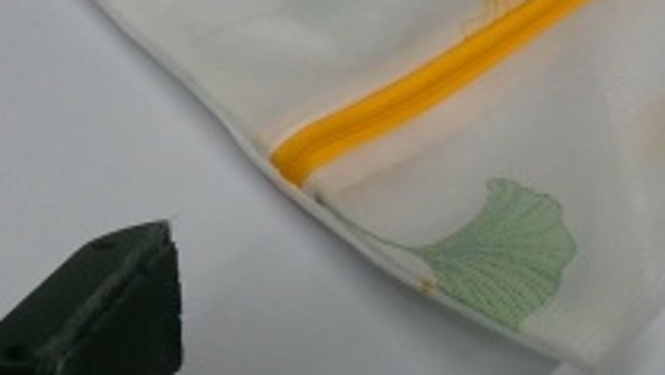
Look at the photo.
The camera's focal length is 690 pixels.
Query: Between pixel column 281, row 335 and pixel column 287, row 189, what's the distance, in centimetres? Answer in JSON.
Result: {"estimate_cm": 4.1}
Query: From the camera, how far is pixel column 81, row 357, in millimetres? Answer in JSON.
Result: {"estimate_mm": 70}
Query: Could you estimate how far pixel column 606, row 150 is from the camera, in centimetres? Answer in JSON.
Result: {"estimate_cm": 18.4}
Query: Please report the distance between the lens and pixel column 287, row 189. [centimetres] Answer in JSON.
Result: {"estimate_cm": 17.9}
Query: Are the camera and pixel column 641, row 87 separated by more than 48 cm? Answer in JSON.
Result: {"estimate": false}
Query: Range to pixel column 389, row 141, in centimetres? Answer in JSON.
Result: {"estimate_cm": 18.8}
